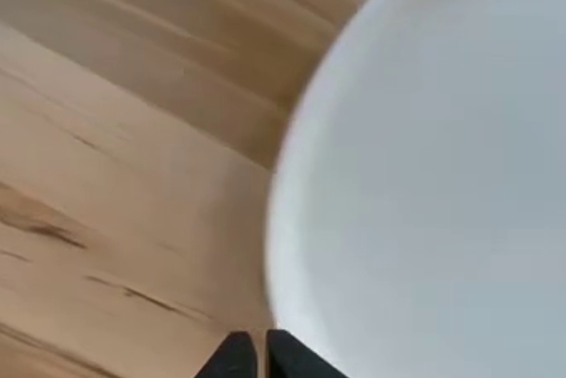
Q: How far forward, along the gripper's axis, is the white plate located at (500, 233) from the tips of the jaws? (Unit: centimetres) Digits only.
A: 6.3
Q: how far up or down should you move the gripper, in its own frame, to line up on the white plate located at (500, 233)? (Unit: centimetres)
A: 0.6 up
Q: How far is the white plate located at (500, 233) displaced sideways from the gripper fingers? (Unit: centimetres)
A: 7.9 to the right
